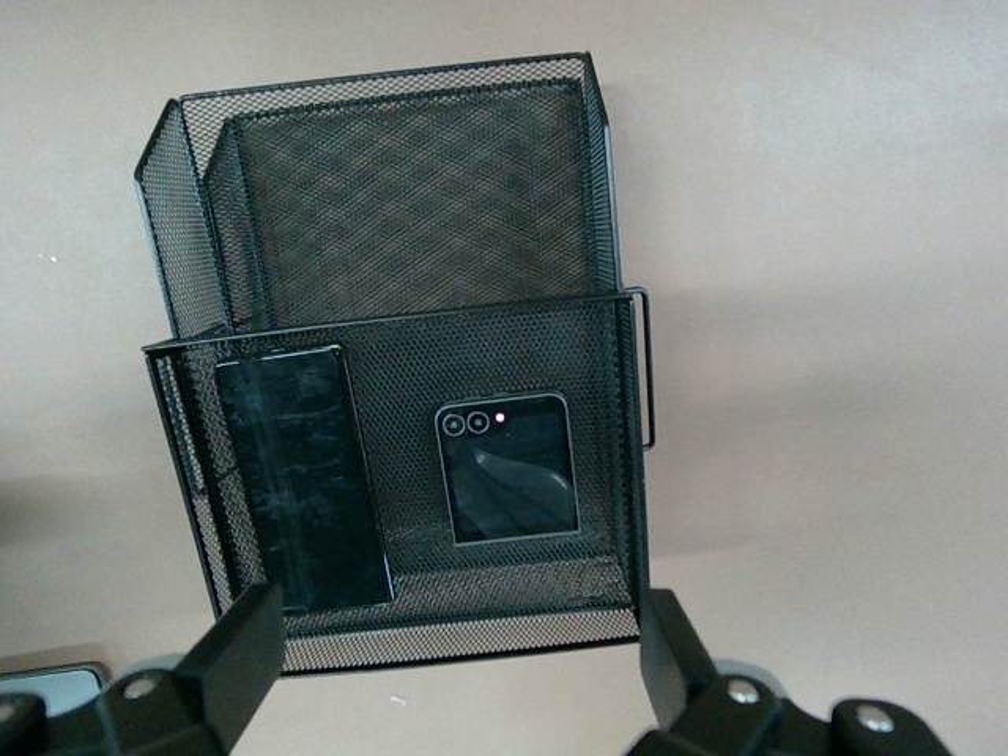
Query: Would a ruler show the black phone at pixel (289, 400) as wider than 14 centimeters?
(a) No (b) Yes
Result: (a) No
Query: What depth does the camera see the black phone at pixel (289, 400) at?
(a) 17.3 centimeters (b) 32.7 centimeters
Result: (b) 32.7 centimeters
